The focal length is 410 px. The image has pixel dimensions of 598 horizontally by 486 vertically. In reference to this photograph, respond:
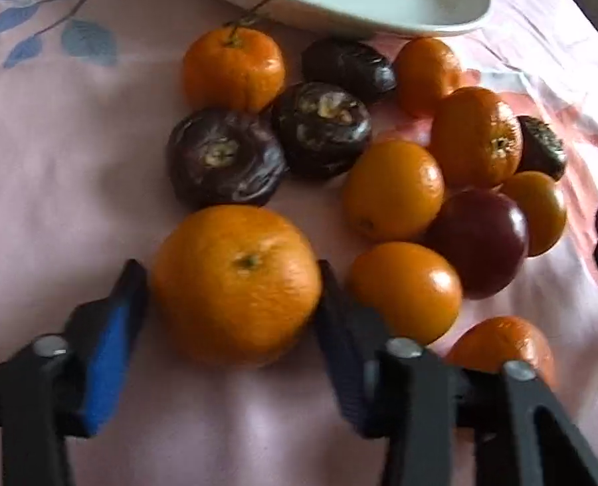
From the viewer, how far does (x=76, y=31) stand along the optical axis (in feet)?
0.505

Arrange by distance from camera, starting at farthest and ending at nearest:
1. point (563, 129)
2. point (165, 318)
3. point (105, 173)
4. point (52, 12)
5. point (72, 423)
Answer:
point (563, 129) > point (52, 12) > point (105, 173) > point (165, 318) > point (72, 423)

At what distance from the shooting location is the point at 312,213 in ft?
0.495

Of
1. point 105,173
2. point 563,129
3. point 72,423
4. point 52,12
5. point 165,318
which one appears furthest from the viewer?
point 563,129

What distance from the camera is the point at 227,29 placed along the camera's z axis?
0.455 ft

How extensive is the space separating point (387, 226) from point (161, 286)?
7.6 centimetres

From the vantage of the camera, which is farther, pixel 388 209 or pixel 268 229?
pixel 388 209

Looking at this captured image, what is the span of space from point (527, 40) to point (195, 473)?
1.160ft

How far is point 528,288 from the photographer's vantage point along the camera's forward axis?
0.169 meters

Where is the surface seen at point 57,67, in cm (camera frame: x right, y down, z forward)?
(-10.4, -7.4, 14.3)

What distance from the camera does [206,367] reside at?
0.119 metres

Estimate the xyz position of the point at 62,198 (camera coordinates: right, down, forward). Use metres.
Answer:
(-0.082, -0.013, 0.125)

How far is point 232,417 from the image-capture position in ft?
0.378

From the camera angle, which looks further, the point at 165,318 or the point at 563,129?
the point at 563,129

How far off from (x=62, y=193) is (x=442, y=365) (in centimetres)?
12.9

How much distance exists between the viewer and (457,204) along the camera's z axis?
0.462 feet

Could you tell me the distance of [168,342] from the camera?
0.390 feet

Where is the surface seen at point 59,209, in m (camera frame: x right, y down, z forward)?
(-0.082, -0.009, 0.123)

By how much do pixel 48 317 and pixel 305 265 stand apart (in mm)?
81

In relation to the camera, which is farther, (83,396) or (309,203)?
(309,203)

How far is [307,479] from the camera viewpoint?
4.43 inches

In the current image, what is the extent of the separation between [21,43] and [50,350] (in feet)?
0.515

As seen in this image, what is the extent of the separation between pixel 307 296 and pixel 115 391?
2.06 inches
